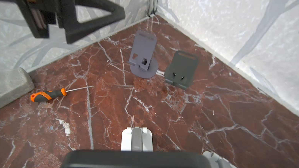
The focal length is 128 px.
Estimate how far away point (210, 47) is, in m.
0.455
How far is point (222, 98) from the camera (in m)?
0.334
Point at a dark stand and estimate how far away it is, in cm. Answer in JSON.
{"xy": [181, 69], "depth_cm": 32.1}
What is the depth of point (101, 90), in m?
0.351
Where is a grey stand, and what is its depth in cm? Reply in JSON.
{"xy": [143, 58], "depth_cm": 33.6}
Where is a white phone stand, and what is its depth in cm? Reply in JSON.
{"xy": [136, 140], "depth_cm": 23.7}
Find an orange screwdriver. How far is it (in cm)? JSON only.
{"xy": [47, 95], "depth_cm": 32.3}
